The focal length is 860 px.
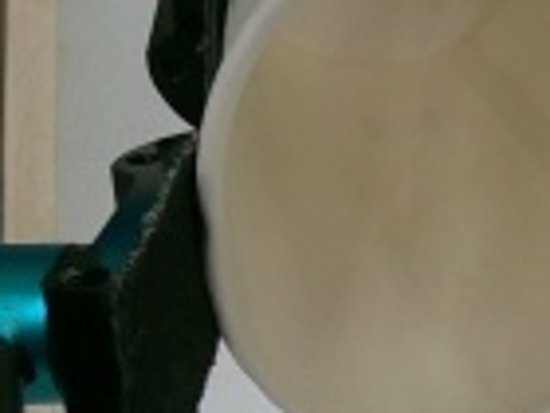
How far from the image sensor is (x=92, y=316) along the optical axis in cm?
6.9

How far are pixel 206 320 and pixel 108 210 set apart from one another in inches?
5.24

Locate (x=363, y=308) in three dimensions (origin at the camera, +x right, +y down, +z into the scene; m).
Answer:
(0.012, 0.013, 0.109)

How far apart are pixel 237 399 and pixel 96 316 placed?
14.6 cm

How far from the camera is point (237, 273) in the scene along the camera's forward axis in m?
0.088

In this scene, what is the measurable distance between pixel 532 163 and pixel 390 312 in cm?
2.9

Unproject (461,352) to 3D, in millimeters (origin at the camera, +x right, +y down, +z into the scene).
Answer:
(25, 19, 110)

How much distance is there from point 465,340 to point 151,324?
51 millimetres

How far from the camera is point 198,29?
3.96 inches

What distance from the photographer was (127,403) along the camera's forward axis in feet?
0.232

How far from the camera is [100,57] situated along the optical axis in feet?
0.736

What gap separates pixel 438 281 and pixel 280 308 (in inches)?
1.04

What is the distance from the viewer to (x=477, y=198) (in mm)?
120

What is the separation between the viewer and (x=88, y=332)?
0.069 metres

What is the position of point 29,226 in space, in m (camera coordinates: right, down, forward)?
(-0.059, 0.005, 0.218)

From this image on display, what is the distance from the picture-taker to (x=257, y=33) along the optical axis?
77mm

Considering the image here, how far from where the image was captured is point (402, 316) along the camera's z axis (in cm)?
11.1
